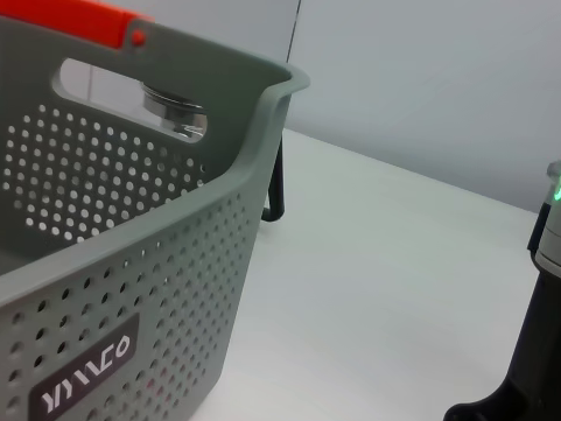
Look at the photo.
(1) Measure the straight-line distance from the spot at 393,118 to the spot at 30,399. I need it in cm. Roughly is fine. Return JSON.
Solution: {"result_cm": 75}
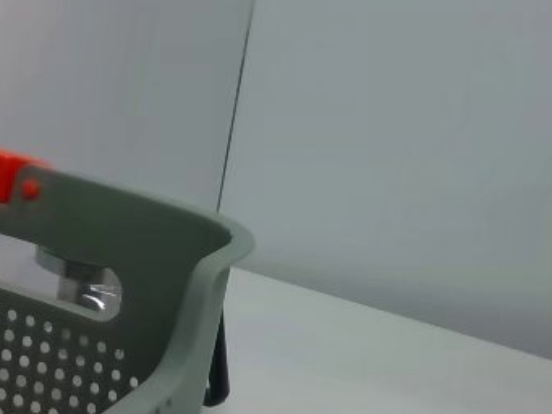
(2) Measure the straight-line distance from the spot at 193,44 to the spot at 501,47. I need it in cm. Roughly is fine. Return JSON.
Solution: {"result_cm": 28}
